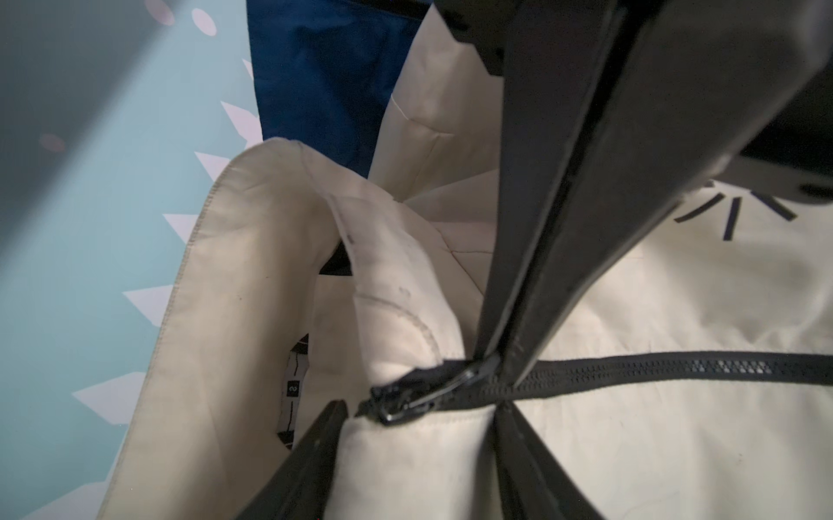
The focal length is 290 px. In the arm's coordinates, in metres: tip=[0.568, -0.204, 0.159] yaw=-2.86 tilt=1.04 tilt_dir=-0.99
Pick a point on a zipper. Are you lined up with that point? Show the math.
Zipper: at (461, 385)
Where the gripper would land if lowered vertically: (420, 417)
Error right in the picture ≈ 0.020 m
Error up in the picture ≈ 0.007 m
Picture right, in the arm's axes = (cos(yaw), sin(yaw)) = (cos(-2.86), sin(-2.86)) = (-0.961, -0.278)
Picture up, in the arm's axes = (-sin(yaw), cos(yaw)) = (0.278, -0.961)
Move = error right · picture right + error up · picture up = 0.020 · (-0.961, -0.278) + 0.007 · (0.278, -0.961) = (-0.017, -0.012) m
Goal = tip + move = (0.568, -0.204) + (-0.017, -0.012) = (0.551, -0.216) m
Distance to move = √((-0.017)² + (-0.012)²) = 0.021 m
Lined up (within 0.02 m)? 0.021 ≥ 0.02, so no
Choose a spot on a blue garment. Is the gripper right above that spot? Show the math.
Blue garment: at (328, 47)
Where the gripper would land if lowered vertically: (420, 417)
Error right in the picture ≈ -0.046 m
Error up in the picture ≈ 0.187 m
Picture right, in the arm's axes = (cos(yaw), sin(yaw)) = (cos(-2.86), sin(-2.86)) = (-0.961, -0.278)
Picture up, in the arm's axes = (-sin(yaw), cos(yaw)) = (0.278, -0.961)
Move = error right · picture right + error up · picture up = -0.046 · (-0.961, -0.278) + 0.187 · (0.278, -0.961) = (0.096, -0.167) m
Goal = tip + move = (0.568, -0.204) + (0.096, -0.167) = (0.664, -0.371) m
Distance to move = √(0.096² + (-0.167)²) = 0.193 m
Lined up (within 0.02 m)? 0.193 ≥ 0.02, so no
